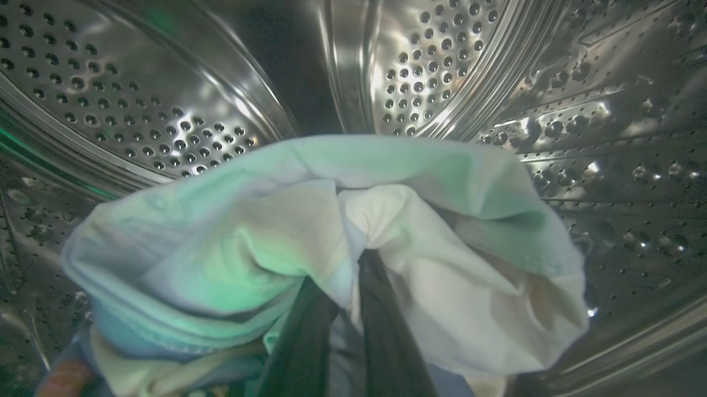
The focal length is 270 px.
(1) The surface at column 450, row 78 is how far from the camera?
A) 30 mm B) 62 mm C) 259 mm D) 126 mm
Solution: C
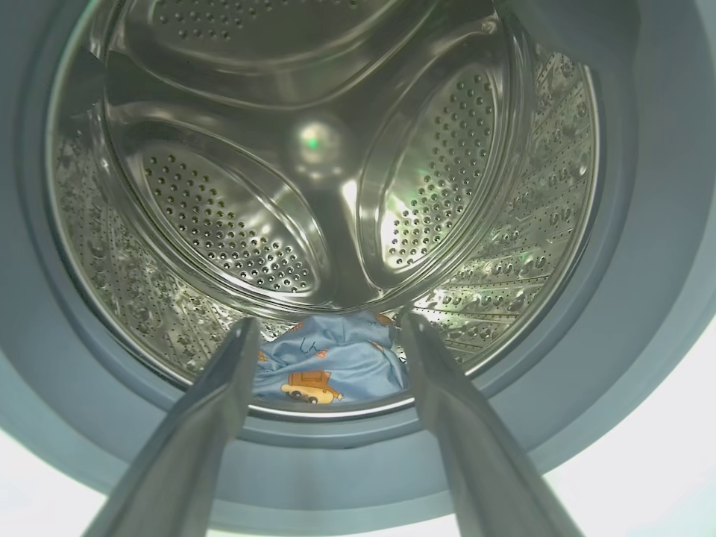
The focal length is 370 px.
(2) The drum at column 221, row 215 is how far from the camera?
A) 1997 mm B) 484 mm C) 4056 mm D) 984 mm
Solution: B
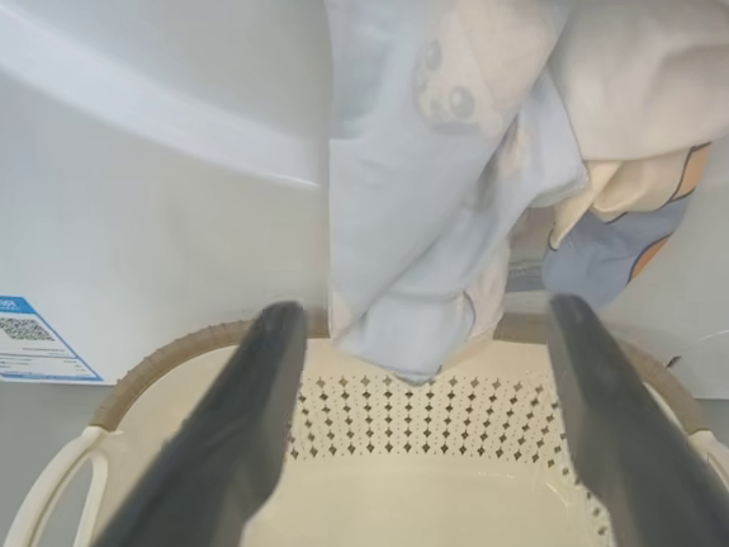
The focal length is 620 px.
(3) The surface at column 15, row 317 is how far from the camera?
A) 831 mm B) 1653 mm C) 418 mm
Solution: C
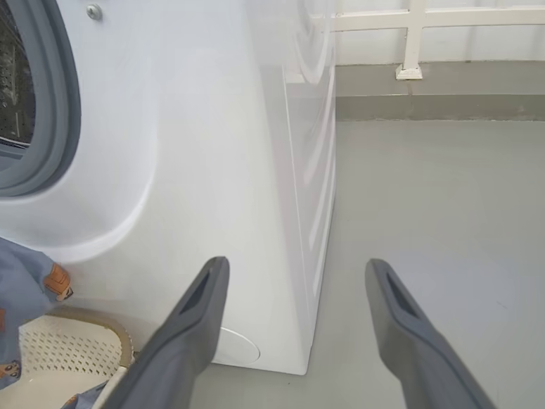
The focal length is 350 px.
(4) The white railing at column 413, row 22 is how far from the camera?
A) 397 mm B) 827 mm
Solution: B
